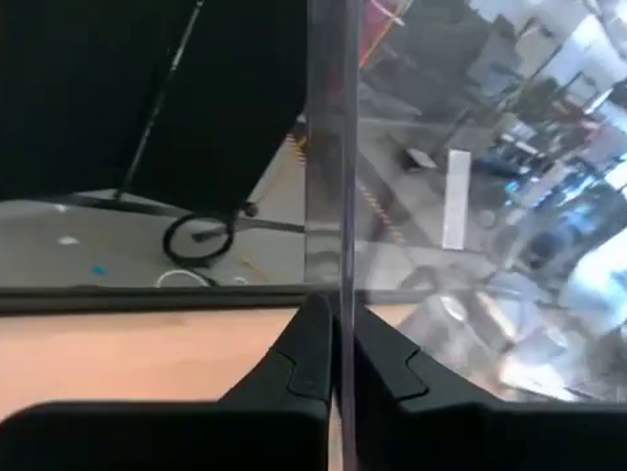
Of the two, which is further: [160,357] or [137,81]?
[137,81]

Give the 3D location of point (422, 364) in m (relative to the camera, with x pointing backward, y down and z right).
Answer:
(-0.068, 0.021, 0.017)

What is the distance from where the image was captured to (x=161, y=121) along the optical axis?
1599 mm

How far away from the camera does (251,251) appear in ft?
6.90

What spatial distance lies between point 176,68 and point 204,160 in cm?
36.6

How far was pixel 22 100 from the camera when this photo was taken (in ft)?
4.19

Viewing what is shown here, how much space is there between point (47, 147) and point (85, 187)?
0.26 m

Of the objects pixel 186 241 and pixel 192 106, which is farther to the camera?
pixel 186 241

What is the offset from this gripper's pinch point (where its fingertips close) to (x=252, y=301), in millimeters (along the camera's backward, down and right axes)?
(-450, 67, -88)

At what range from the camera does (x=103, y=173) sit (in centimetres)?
167.7

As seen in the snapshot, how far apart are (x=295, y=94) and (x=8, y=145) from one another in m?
0.98

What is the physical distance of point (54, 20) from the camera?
1187mm

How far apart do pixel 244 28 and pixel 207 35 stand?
0.13 metres

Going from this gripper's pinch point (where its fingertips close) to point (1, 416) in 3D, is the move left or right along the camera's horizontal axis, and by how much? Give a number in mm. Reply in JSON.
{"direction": "left", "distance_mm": 252}

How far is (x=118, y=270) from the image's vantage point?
1.58m

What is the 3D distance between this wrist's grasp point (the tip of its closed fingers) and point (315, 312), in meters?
0.02

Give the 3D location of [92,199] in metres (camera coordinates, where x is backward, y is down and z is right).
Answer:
(-1.790, -0.154, -0.957)

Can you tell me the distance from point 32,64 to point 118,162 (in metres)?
0.51

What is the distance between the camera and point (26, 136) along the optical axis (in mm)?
1362

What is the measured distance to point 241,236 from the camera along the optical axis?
2.15 meters

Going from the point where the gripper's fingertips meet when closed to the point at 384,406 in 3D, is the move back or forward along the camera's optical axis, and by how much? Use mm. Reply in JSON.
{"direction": "back", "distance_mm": 43}

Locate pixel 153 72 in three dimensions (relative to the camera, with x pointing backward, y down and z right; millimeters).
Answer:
(-1471, -572, -564)

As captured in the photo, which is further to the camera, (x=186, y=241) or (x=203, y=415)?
(x=186, y=241)

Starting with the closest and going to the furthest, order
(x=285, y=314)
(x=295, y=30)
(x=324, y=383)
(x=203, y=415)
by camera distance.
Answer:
(x=203, y=415), (x=324, y=383), (x=285, y=314), (x=295, y=30)

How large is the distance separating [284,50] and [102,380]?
132.5 cm

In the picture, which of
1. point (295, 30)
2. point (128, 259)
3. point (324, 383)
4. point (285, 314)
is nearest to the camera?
point (324, 383)

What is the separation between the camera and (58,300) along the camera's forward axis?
15.86 inches
